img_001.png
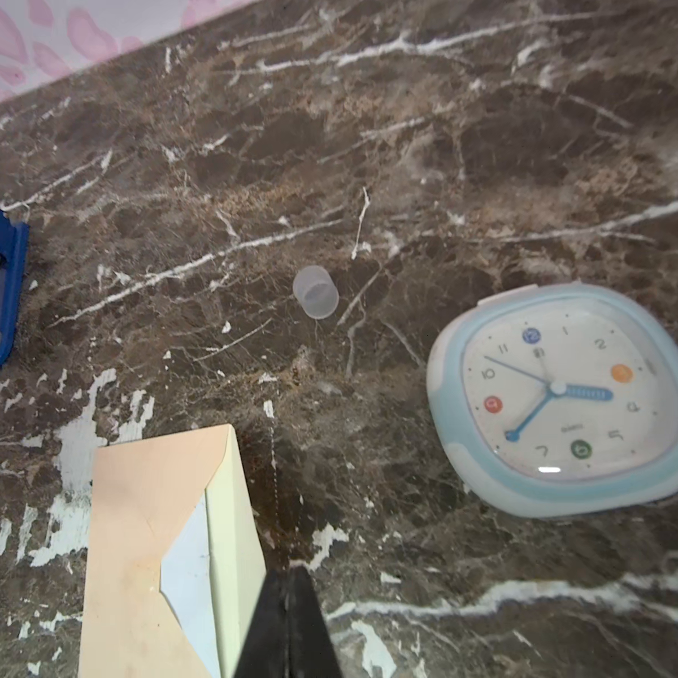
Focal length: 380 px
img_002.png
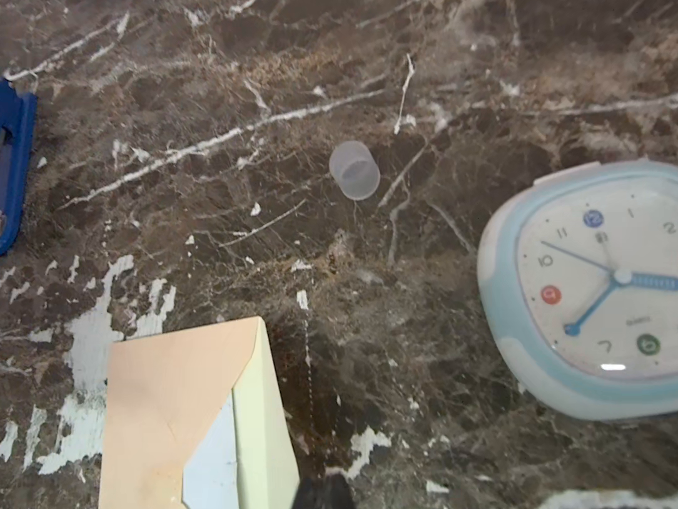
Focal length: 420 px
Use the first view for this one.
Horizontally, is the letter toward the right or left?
left
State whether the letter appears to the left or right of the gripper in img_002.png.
left
